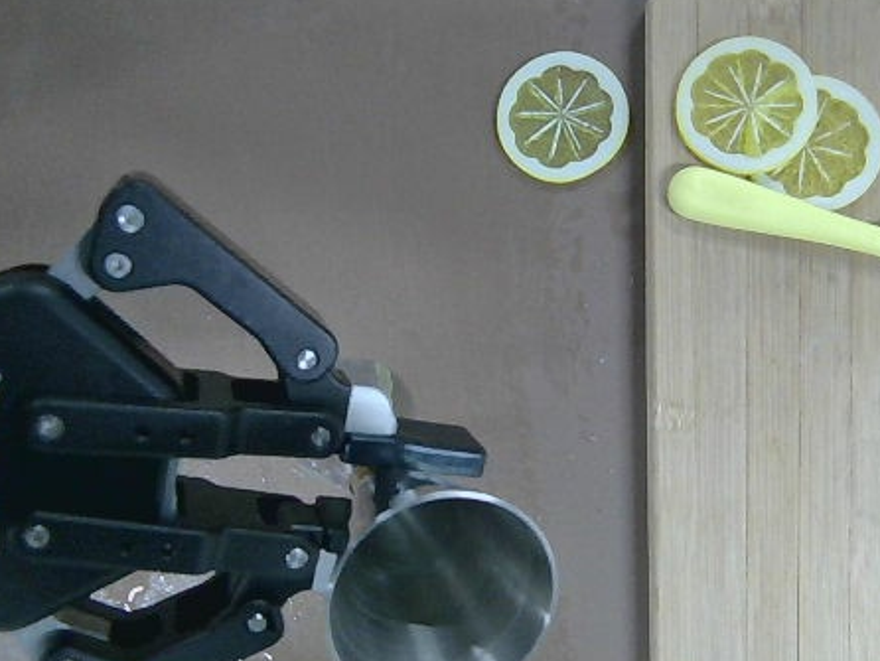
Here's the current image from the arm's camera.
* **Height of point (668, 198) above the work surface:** 2.1 centimetres
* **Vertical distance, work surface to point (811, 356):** 1.7 centimetres
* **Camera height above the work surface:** 42.1 centimetres
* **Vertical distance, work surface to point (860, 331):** 1.8 centimetres
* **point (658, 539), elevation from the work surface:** 1.6 centimetres
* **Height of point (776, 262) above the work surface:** 1.8 centimetres
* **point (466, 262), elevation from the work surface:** 0.0 centimetres
